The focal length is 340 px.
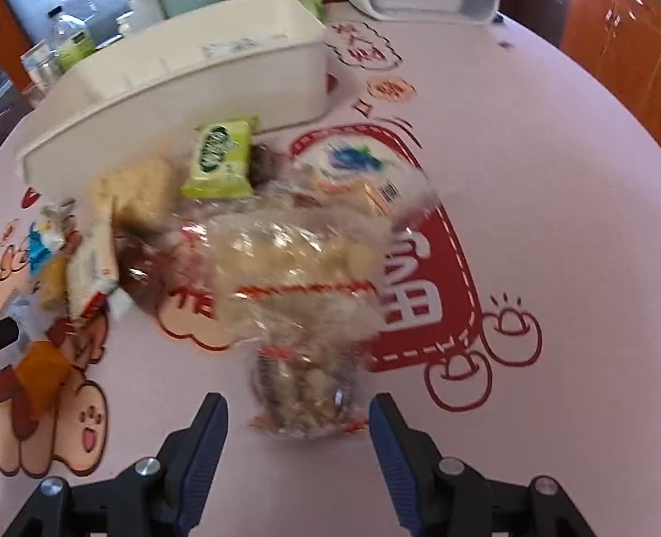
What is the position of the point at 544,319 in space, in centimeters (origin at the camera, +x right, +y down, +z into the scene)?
(13.2, 2.6, 17.7)

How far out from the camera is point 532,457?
13.7 cm

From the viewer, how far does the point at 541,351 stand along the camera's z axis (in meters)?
0.167

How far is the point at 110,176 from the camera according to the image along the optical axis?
22.2 centimetres

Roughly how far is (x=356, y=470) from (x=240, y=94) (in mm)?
263

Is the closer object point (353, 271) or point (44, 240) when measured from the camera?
point (353, 271)

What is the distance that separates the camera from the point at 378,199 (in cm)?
17.5

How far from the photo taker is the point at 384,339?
6.98 inches

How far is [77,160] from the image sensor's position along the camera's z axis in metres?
0.226

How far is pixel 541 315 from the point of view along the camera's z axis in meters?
0.179

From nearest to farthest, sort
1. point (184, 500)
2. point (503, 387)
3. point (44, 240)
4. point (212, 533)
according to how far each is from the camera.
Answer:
point (184, 500)
point (212, 533)
point (503, 387)
point (44, 240)

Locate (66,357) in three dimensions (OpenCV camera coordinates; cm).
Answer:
(-18.5, 5.7, 18.0)

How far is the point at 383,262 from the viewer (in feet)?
0.516

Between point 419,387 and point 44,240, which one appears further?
point 44,240

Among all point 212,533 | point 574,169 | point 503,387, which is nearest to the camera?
point 212,533

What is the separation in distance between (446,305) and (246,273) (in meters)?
0.111

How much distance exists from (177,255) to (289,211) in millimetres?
99

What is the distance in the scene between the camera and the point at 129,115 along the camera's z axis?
213 mm

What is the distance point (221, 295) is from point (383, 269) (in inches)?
3.12

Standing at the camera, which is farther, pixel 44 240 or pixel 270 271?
pixel 44 240

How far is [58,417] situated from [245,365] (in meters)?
0.145

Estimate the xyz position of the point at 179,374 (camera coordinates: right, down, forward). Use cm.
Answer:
(-8.6, 5.9, 17.2)

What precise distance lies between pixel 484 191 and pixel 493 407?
0.152 m
